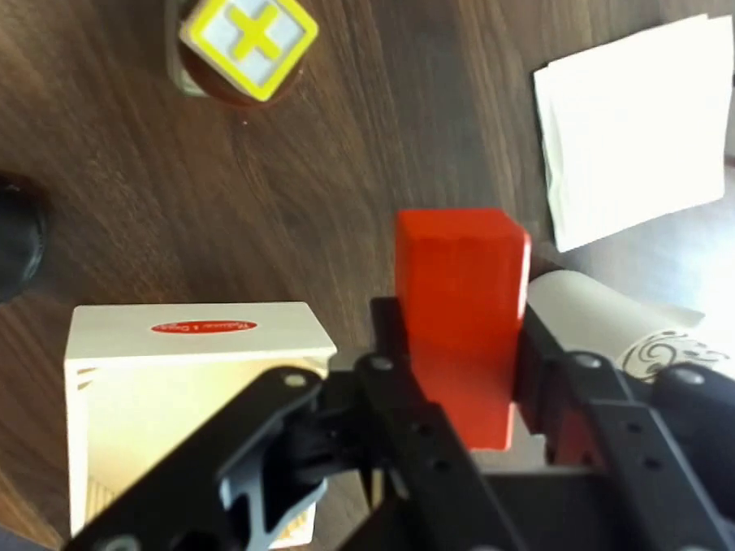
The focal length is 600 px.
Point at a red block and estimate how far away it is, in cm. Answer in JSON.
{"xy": [461, 278], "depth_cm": 14.3}
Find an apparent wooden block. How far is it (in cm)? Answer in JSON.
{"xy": [249, 30], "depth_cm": 16.9}
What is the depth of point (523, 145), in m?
0.38
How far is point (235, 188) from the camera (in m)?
0.33
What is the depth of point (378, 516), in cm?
8.9
